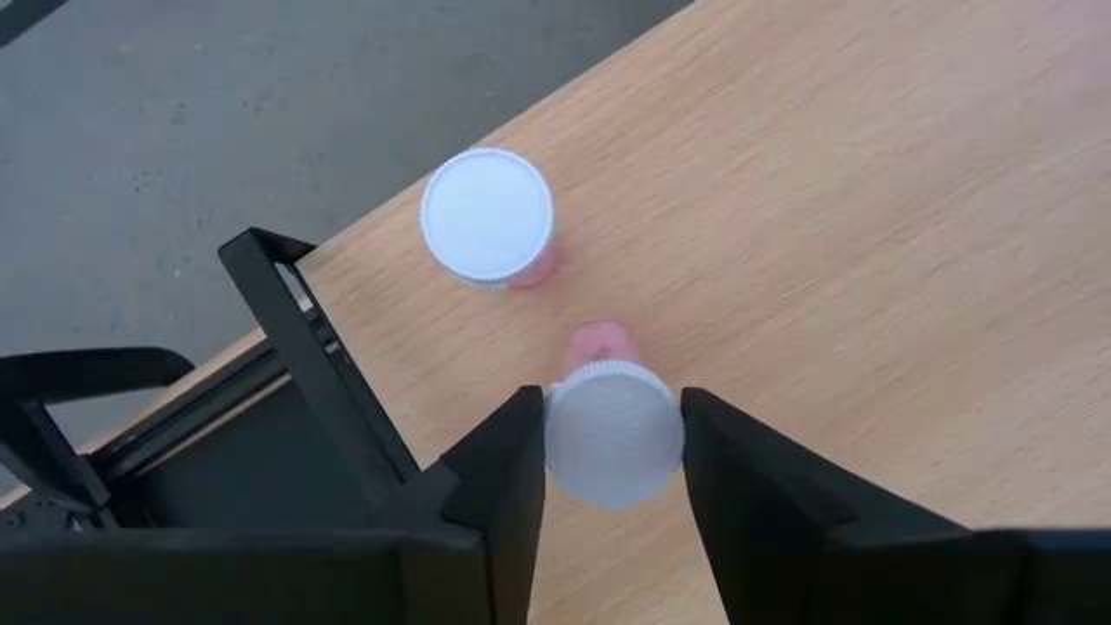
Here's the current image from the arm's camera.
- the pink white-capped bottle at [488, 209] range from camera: 4 inches
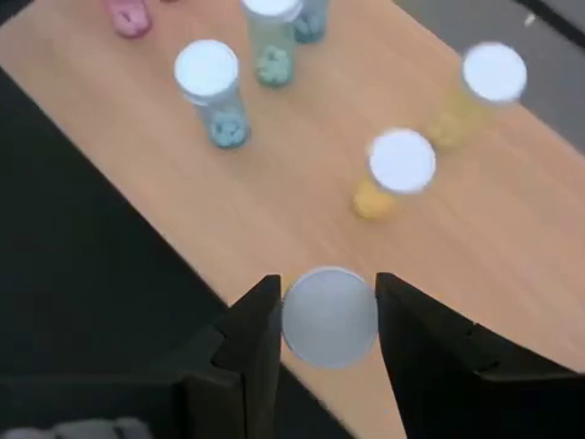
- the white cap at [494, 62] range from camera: 6 inches
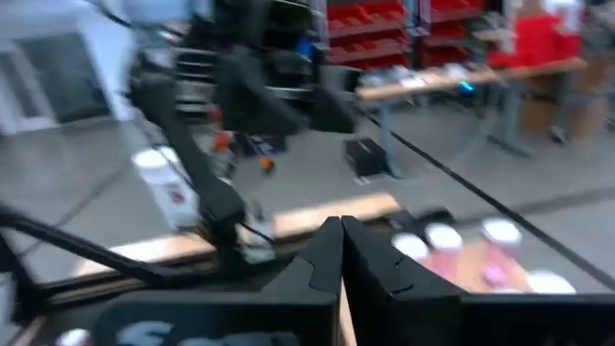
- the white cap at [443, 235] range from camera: 11 inches
